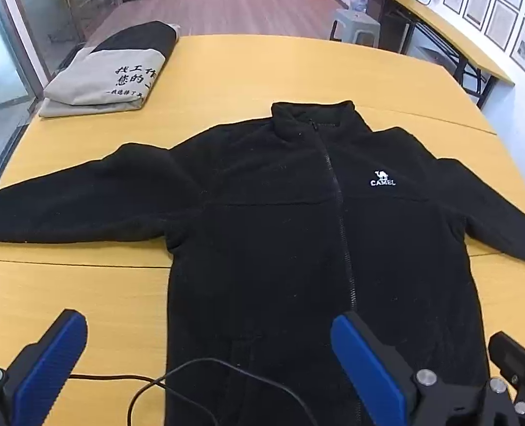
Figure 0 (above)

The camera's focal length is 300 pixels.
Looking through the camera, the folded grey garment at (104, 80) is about 22.8 in away.
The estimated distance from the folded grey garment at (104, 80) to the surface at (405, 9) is 101.6 in.
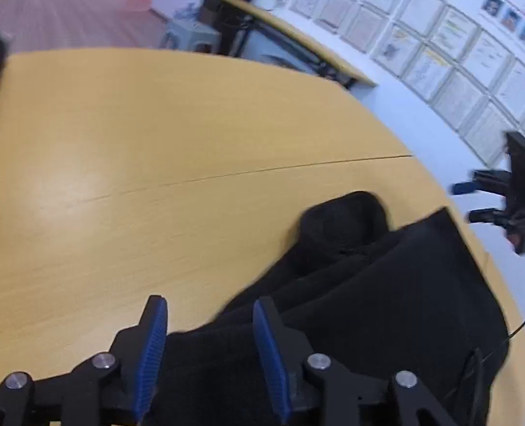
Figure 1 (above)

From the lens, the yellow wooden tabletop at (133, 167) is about 12.2 in away.
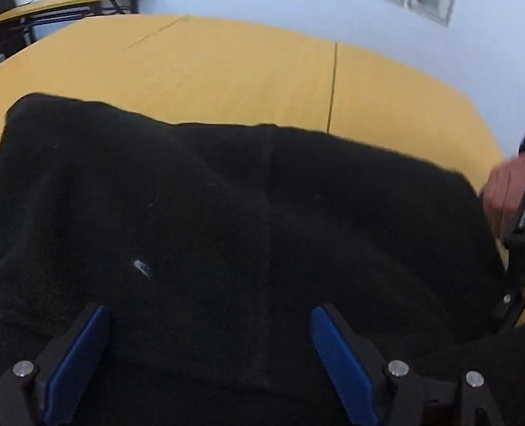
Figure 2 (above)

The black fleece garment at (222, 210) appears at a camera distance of 5.5 in.
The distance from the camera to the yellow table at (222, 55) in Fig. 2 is 14.4 in.
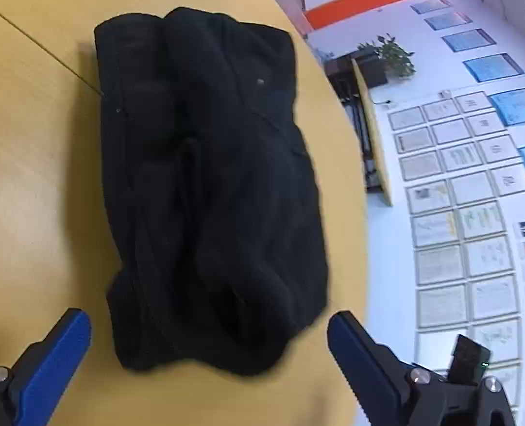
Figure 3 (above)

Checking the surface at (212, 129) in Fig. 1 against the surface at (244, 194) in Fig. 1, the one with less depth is the surface at (244, 194) in Fig. 1.
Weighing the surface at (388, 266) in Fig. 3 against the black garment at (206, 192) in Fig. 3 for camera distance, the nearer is the black garment at (206, 192) in Fig. 3.
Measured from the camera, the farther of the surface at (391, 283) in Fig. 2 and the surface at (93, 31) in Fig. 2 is the surface at (93, 31) in Fig. 2.
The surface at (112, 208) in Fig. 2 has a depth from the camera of 5.2 in.
